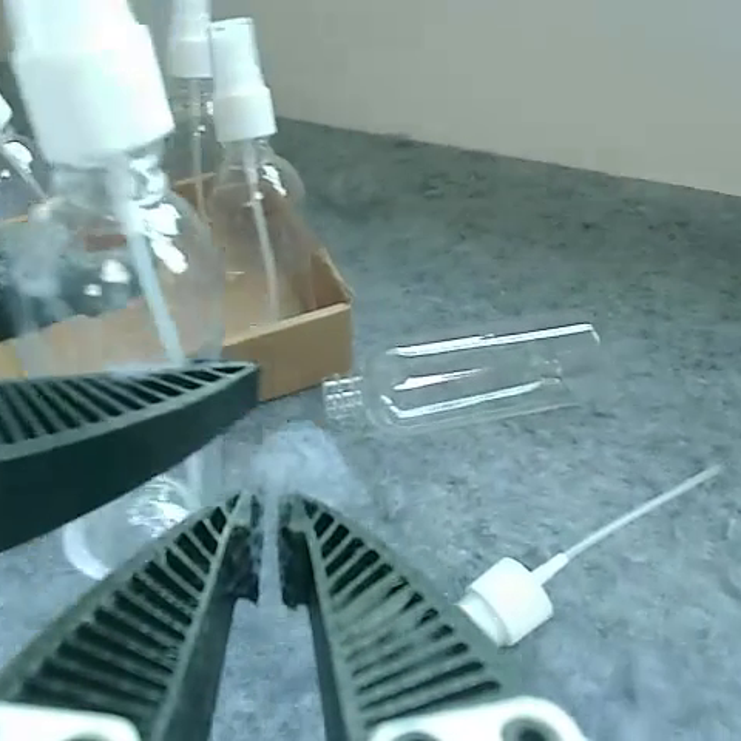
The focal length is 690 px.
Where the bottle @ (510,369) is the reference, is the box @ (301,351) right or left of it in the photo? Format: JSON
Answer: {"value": "left"}
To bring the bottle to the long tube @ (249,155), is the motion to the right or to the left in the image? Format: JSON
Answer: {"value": "left"}
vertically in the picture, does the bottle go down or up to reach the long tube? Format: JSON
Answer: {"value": "up"}
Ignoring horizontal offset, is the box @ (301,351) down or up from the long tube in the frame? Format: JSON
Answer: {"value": "down"}
